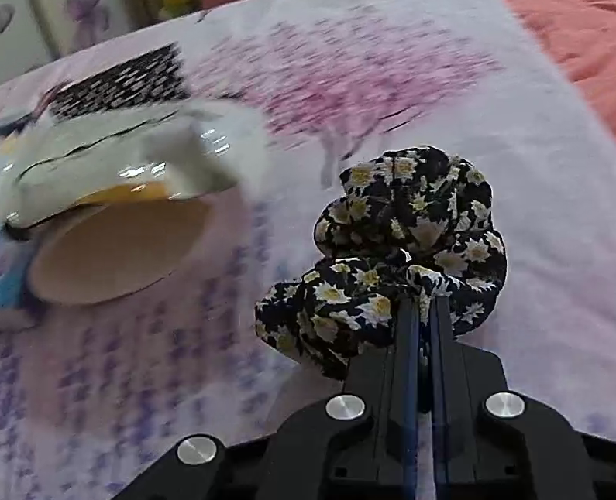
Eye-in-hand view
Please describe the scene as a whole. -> A black gripper reaches toward a dark scrunchie with a white and yellow flower pattern, which rests on a pale cloth printed with a pink tree and purple marks. To the left are a shiny, light-coloured package and a rounded object with a pale beige face. Coral-coloured fabric is visible in the upper right corner.
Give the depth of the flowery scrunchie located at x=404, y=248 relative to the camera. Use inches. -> 5.7 in
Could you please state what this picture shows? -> The picture shows a black two-fingered gripper at a flower-patterned dark scrunchie on a printed cloth, with a shiny package and other items to the left.
